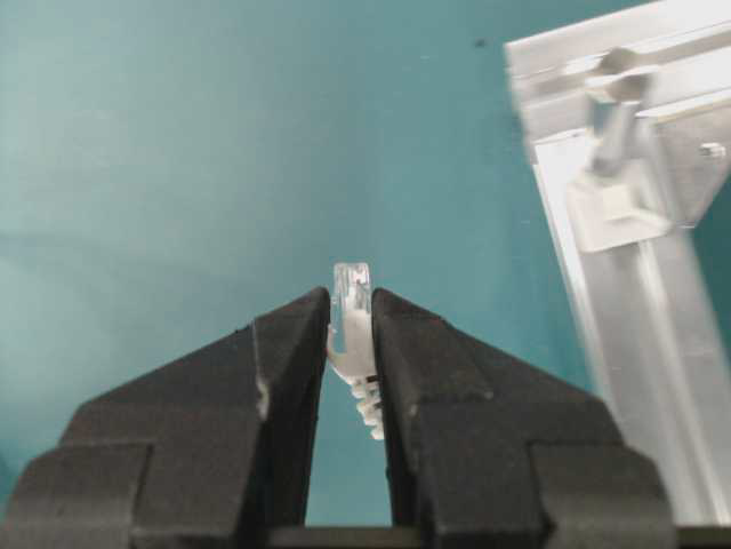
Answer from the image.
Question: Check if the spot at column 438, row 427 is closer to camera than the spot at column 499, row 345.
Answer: yes

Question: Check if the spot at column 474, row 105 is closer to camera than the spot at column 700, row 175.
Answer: no

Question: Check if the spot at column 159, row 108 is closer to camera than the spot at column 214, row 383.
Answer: no

